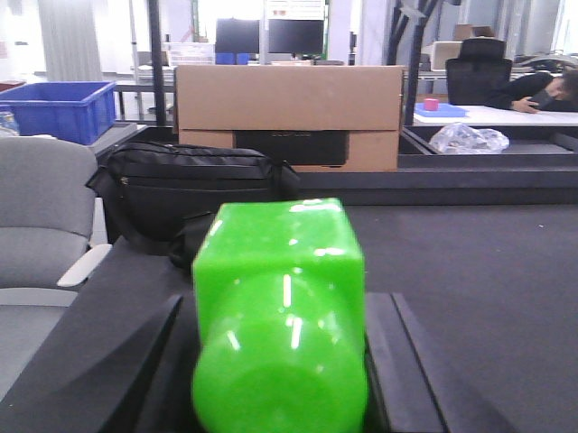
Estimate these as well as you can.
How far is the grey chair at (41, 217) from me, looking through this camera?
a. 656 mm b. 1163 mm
b
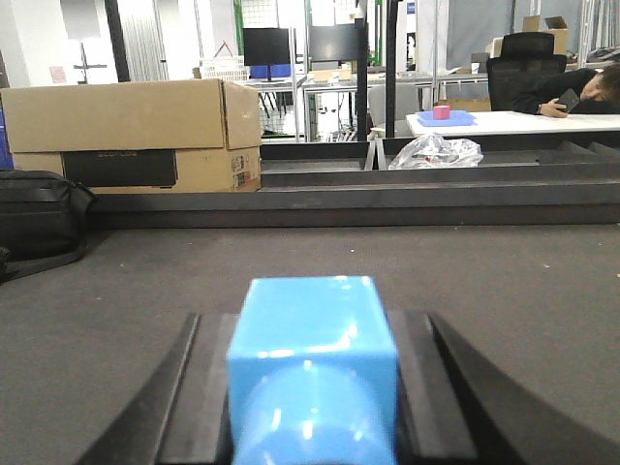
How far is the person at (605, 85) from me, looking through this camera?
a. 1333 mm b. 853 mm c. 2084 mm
c
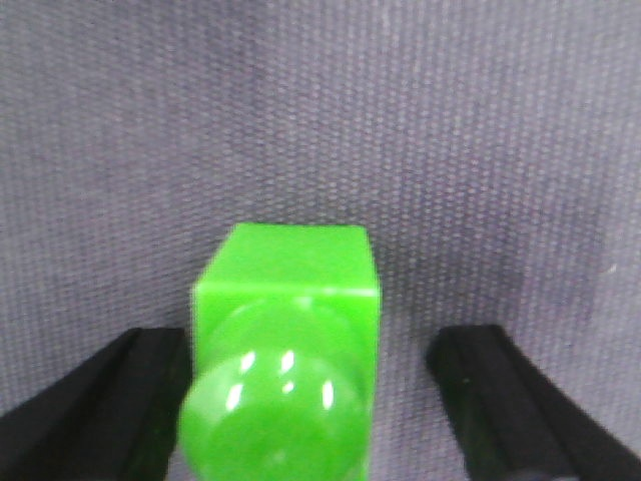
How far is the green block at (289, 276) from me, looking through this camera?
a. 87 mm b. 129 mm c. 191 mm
a
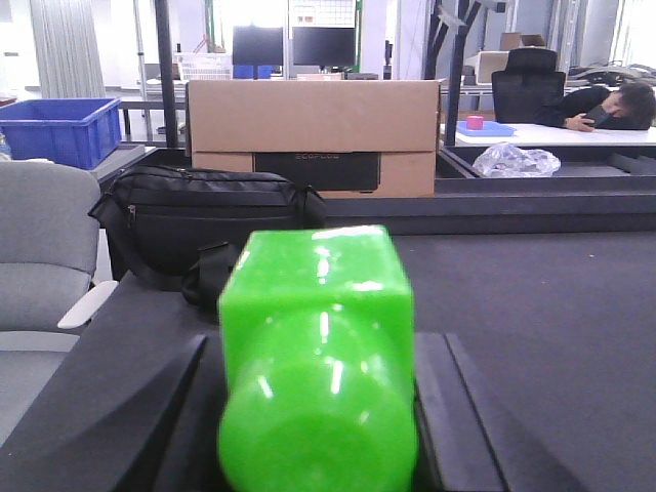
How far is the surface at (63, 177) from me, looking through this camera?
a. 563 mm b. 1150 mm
b
